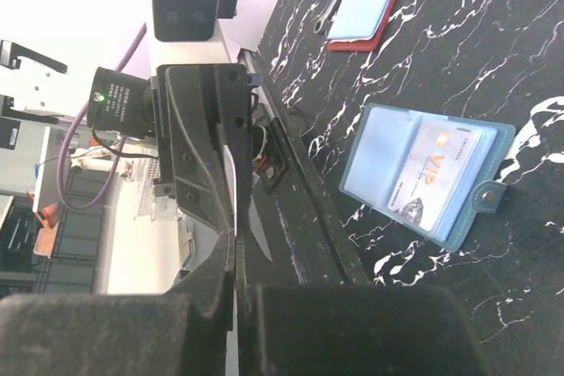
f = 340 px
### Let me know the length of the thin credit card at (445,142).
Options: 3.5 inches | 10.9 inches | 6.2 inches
3.5 inches

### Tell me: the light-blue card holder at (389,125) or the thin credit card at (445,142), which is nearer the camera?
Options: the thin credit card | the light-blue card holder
the thin credit card

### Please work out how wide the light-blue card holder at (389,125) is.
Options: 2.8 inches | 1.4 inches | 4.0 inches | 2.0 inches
4.0 inches

